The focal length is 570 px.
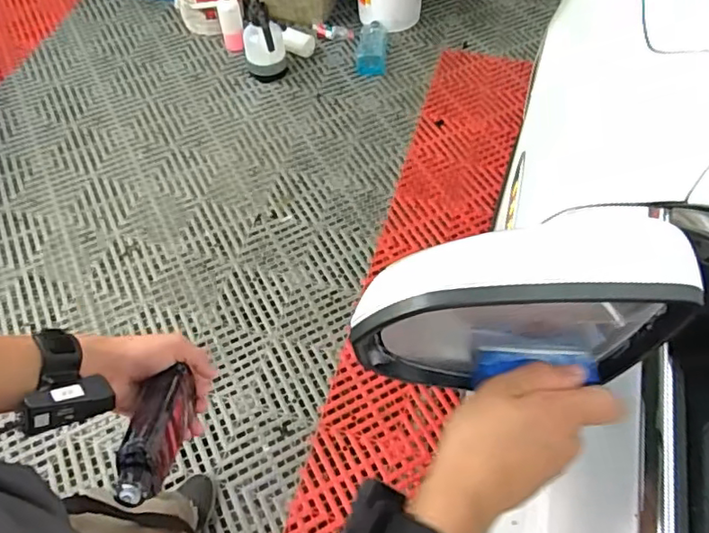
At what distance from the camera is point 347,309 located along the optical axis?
157.6 cm

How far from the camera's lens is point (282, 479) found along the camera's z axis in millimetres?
1341

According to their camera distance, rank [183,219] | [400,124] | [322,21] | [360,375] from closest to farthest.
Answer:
1. [360,375]
2. [183,219]
3. [400,124]
4. [322,21]

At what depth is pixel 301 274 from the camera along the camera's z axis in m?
1.647

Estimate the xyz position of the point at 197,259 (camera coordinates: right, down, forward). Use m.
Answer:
(-0.465, -0.020, 1.675)

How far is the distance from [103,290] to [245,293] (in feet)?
1.345

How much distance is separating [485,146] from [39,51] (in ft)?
5.329

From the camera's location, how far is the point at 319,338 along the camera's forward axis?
1.532 meters

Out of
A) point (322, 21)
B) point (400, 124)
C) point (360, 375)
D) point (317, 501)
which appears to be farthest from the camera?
point (322, 21)

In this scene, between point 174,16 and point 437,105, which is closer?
point 437,105

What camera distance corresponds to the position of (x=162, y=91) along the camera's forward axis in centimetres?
208.9

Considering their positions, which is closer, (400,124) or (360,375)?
(360,375)

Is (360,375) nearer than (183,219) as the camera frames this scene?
Yes

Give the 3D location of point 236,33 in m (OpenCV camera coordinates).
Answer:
(-0.450, -0.885, 2.150)

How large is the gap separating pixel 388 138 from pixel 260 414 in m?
1.036

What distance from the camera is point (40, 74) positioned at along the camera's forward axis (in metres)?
2.075

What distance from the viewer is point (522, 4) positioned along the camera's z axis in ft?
7.687

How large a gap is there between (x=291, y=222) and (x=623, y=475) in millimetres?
1351

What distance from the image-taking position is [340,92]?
6.828ft

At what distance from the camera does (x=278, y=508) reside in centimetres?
130.6

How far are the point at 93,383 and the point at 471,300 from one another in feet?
1.170

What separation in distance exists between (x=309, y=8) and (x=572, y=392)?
83.79 inches

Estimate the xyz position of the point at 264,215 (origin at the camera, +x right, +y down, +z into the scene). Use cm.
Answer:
(-28.1, -15.8, 175.8)
